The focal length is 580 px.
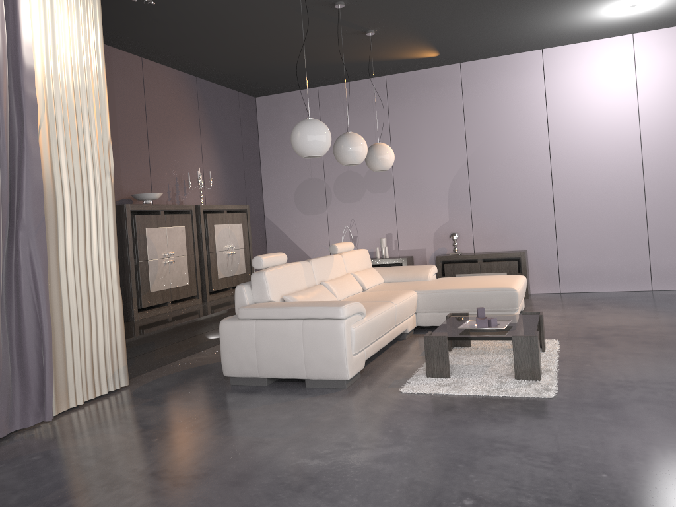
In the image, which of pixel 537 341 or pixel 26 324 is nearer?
pixel 26 324

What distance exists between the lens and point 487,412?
3071 mm

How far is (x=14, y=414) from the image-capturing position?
3.28 metres

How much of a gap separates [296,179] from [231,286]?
2147 millimetres

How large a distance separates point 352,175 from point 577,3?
3553 mm

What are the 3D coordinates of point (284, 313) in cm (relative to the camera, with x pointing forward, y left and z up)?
(381, 35, -58)

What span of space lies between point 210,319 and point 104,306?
1.50 metres

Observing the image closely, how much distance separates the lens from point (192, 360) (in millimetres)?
4904

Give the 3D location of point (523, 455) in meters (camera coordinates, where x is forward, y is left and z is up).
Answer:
(2.50, -0.79, -0.99)

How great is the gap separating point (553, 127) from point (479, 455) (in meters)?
5.49

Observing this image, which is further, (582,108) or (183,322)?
(582,108)

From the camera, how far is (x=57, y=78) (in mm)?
3747

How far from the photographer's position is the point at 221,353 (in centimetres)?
400

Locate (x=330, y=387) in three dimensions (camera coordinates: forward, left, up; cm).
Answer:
(374, 5, -104)

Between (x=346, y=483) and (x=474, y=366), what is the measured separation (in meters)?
1.86

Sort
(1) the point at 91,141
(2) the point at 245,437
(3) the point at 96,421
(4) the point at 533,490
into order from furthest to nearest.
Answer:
(1) the point at 91,141, (3) the point at 96,421, (2) the point at 245,437, (4) the point at 533,490

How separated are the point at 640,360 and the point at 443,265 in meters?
3.60

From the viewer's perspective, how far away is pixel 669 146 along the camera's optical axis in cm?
669

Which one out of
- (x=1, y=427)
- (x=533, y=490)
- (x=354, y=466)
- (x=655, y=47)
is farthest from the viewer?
(x=655, y=47)

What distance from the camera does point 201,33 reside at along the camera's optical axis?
18.7 feet

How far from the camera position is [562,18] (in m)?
6.05

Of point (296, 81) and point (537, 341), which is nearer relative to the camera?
point (537, 341)

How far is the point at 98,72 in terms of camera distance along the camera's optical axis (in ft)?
13.5
